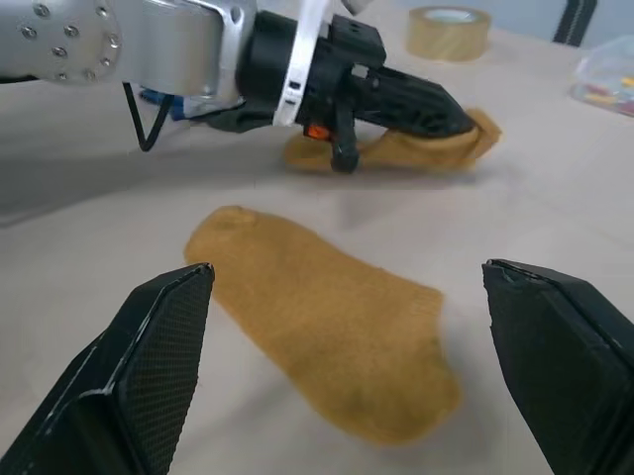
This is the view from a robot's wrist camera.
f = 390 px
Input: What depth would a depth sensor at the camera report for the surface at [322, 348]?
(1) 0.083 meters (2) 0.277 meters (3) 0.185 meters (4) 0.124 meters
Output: (3)
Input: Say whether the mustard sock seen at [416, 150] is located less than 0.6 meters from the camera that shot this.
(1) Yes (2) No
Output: (1)
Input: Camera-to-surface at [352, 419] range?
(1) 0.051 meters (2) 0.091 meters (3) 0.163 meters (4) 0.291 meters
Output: (3)
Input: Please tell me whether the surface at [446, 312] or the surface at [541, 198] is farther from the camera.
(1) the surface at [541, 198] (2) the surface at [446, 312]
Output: (1)
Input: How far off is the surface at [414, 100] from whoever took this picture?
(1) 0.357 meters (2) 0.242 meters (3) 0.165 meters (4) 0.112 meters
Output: (2)
